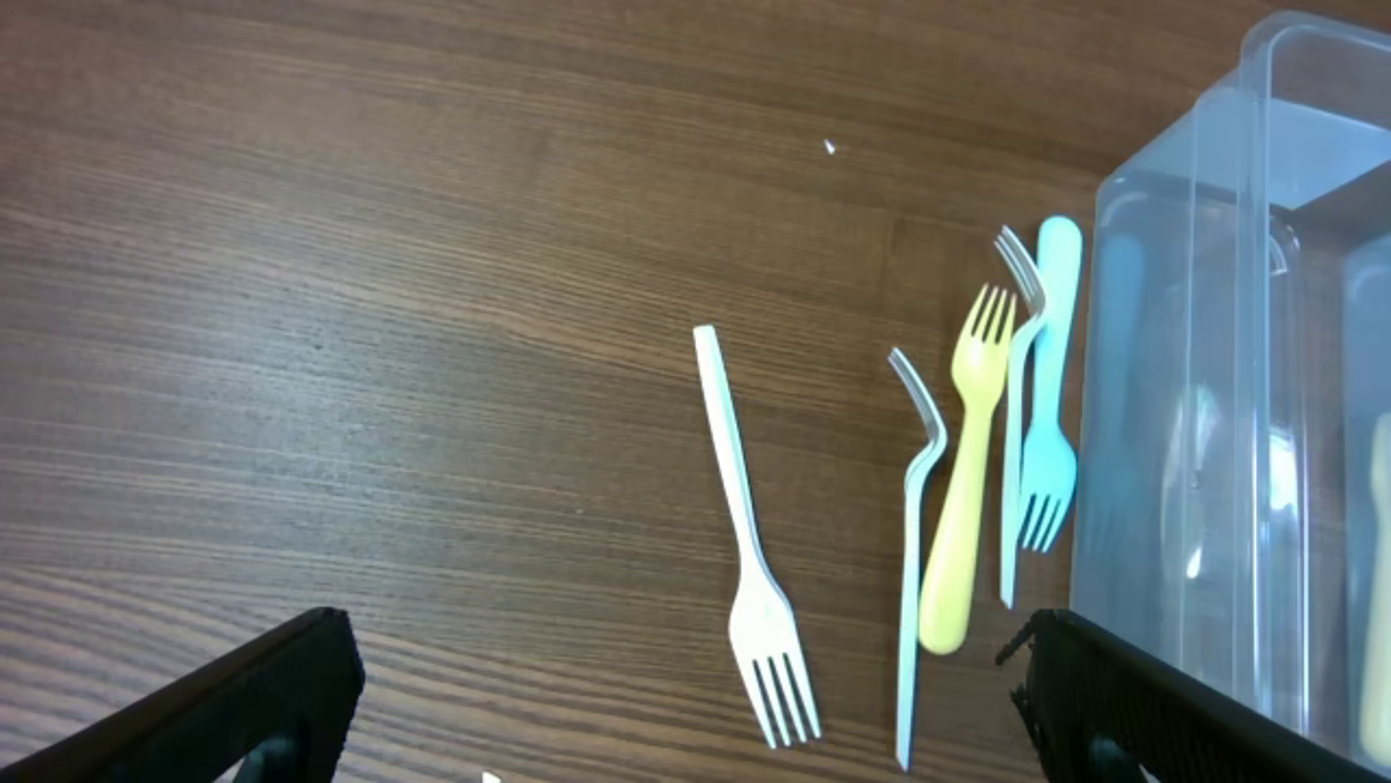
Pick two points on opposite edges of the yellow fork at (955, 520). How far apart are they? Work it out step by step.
True size: about 16.6 cm
Endpoints: (935, 653), (991, 288)
Size in the image = sqrt((991 - 935)^2 + (653 - 288)^2) = 369 px
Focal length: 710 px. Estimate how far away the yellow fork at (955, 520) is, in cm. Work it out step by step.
Distance = focal length * true size / size in the image = 710 * 16.6 / 369 = 31.9 cm
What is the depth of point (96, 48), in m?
0.30
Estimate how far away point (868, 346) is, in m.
0.32
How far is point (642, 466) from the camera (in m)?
0.29
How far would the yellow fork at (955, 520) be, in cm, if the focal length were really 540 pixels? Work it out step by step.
Distance = focal length * true size / size in the image = 540 * 16.6 / 369 = 24.3 cm
